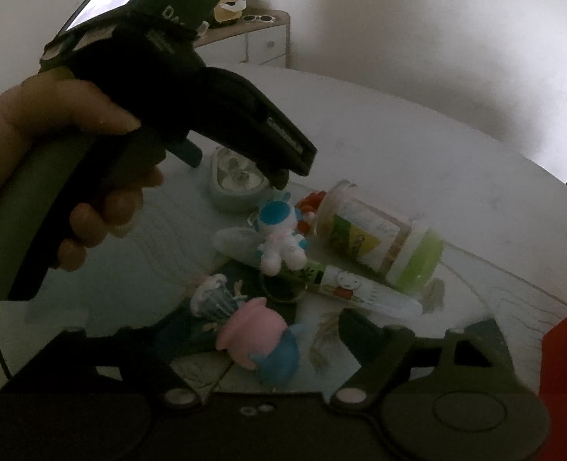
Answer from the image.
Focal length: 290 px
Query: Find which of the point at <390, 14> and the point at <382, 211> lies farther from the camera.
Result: point at <390, 14>
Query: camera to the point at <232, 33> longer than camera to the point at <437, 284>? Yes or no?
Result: yes
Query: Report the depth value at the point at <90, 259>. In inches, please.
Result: 7.0
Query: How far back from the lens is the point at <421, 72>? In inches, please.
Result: 30.5
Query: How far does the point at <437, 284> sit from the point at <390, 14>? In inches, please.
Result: 35.9
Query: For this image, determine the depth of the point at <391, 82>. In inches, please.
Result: 33.5
